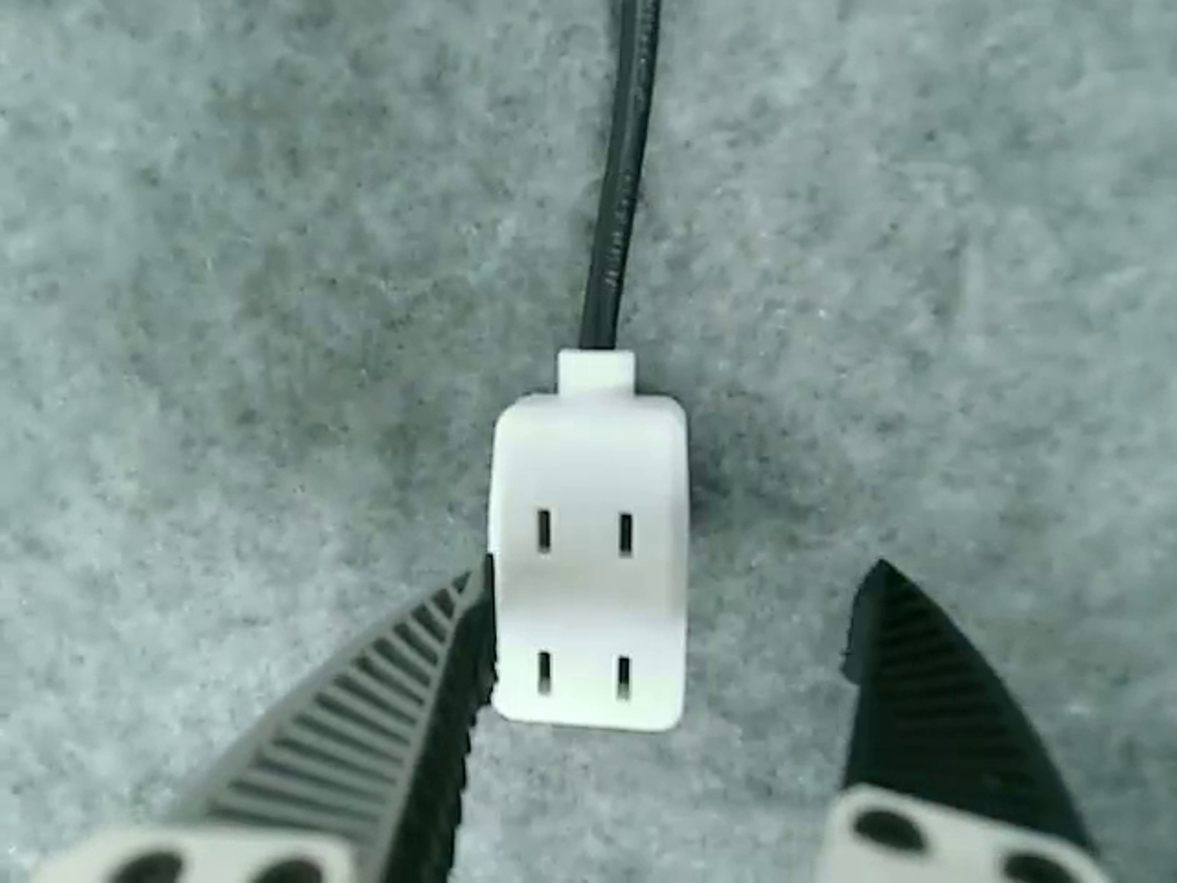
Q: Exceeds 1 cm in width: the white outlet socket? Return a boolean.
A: True
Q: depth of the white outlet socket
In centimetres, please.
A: 12.4 cm
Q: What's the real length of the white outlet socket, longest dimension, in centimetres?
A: 5.8 cm
